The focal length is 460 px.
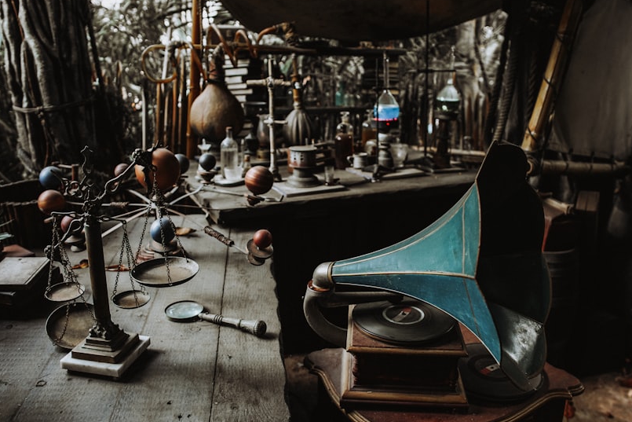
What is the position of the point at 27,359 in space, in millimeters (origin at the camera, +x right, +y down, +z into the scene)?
(-899, 462, 1450)

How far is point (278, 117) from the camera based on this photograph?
4.20 meters

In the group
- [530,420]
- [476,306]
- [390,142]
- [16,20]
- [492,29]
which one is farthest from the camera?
[492,29]

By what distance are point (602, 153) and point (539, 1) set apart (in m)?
1.18

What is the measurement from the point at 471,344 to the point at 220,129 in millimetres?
2090

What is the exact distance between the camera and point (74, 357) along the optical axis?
4.56ft

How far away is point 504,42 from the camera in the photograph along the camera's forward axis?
3107 millimetres

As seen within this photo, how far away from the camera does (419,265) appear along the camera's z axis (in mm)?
1418

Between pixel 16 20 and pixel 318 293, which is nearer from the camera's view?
pixel 318 293

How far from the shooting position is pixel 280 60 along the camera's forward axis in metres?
4.18

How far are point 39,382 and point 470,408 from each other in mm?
1342

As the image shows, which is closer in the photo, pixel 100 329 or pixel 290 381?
pixel 100 329

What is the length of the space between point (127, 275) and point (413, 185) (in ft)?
6.60

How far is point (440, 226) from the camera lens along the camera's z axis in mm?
1458

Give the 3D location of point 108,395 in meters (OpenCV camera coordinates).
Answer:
(-0.57, 0.51, 1.28)

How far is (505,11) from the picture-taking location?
3.07m

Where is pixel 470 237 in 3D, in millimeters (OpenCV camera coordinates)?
(438, 76, 1290)

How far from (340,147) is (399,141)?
0.96 metres

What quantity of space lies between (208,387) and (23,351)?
647 millimetres

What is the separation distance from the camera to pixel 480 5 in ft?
12.6

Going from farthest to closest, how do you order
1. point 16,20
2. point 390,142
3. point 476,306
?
point 390,142 → point 16,20 → point 476,306

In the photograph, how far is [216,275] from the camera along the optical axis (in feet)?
6.86

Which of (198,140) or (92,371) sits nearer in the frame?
(92,371)
